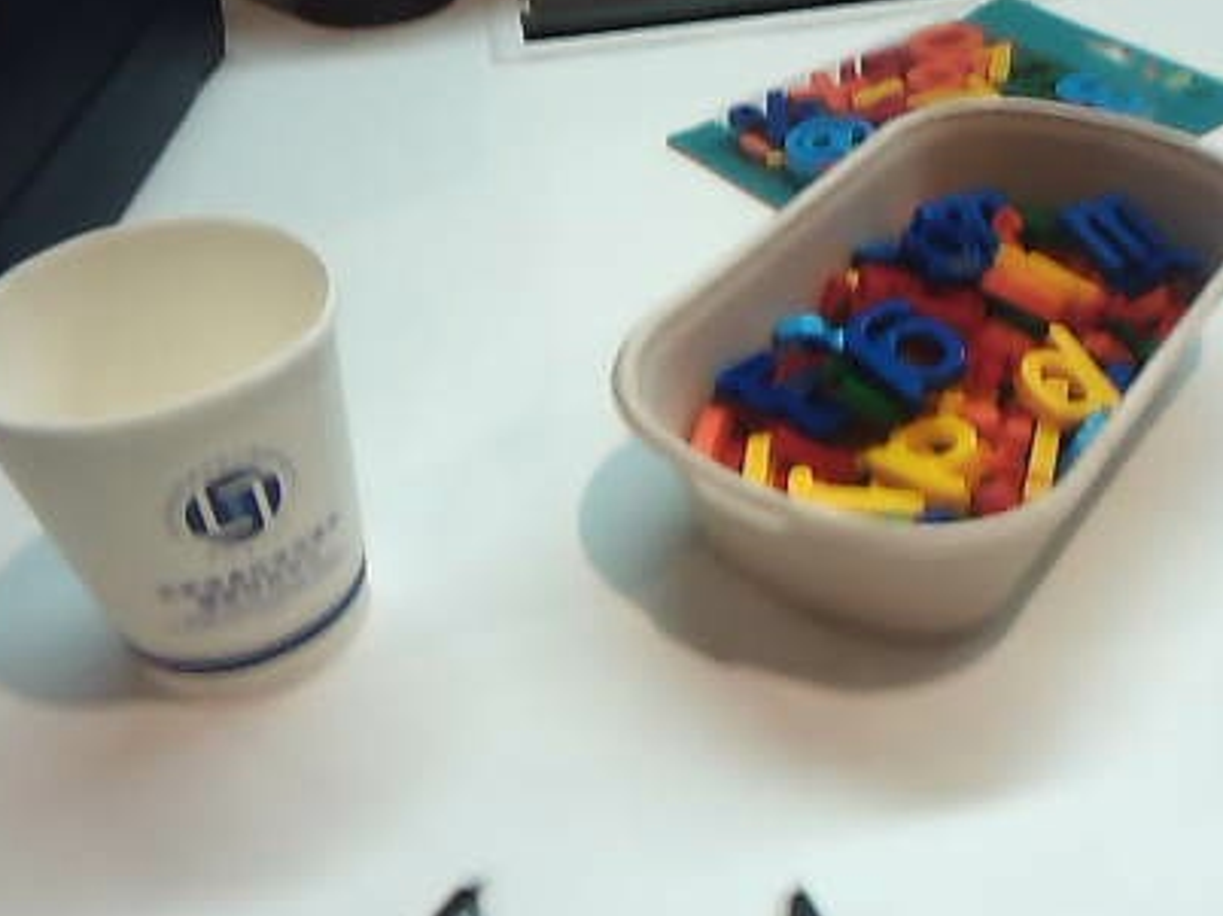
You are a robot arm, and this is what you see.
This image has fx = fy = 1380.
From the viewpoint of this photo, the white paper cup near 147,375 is 0.308 m away.
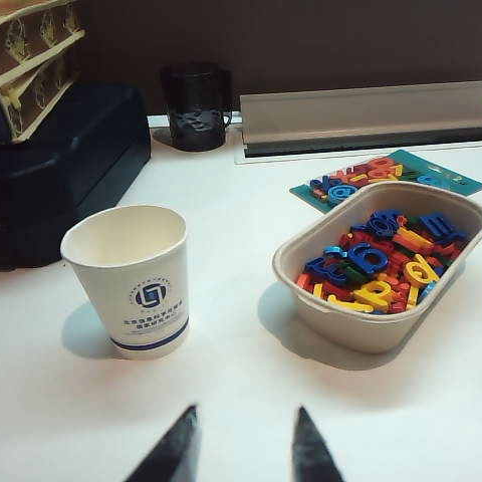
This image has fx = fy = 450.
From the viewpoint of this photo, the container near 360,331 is 0.284 m away.
